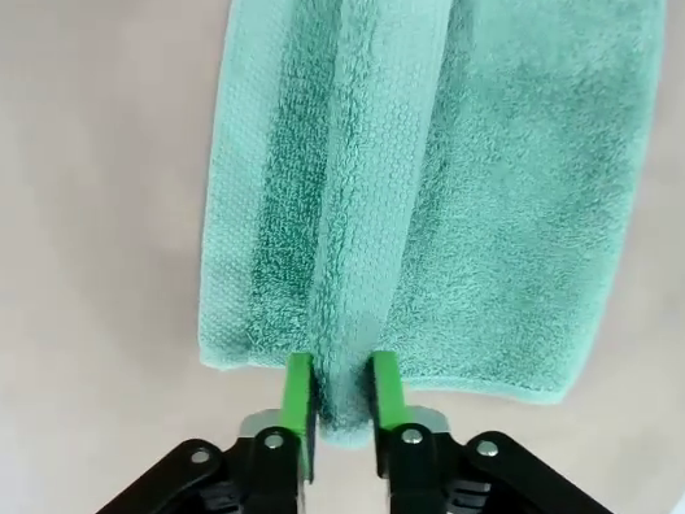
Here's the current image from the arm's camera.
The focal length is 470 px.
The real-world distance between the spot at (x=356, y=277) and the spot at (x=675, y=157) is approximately 0.17 m.
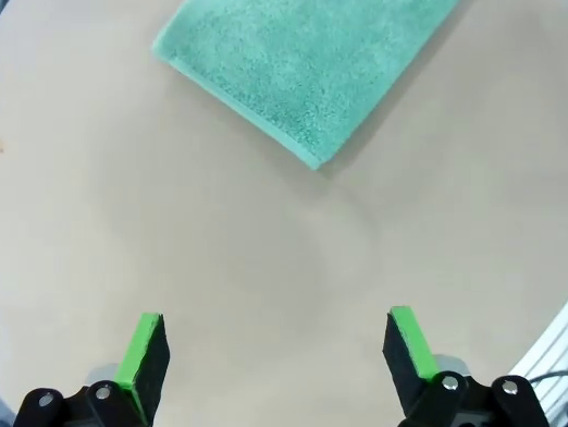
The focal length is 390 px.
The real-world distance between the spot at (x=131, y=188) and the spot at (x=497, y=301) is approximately 0.31 m.
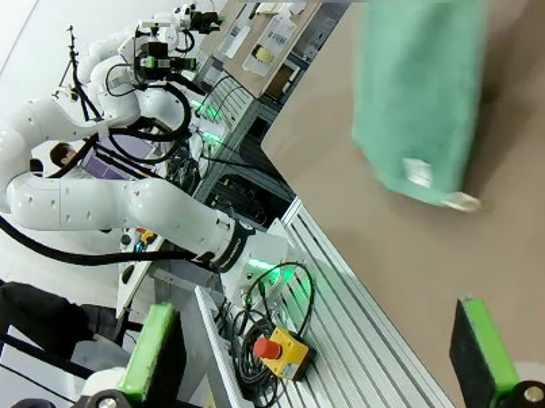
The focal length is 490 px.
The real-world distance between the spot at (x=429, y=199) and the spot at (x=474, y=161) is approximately 0.07 m.
